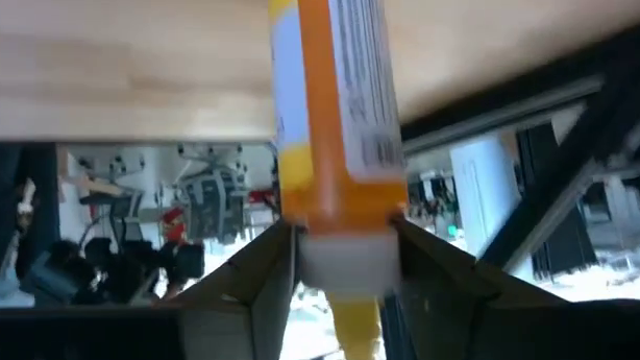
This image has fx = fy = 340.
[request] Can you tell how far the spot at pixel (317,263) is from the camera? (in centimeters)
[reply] 9 centimeters from the camera.
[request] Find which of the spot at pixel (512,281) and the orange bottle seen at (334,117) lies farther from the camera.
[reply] That would be the orange bottle seen at (334,117).
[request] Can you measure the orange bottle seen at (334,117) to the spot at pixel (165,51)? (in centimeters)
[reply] It's about 10 centimeters.
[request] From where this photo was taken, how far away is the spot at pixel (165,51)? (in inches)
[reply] Around 6 inches.
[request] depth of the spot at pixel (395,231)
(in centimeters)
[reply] 9 centimeters, roughly.
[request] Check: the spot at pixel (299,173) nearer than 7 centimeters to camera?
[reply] nope
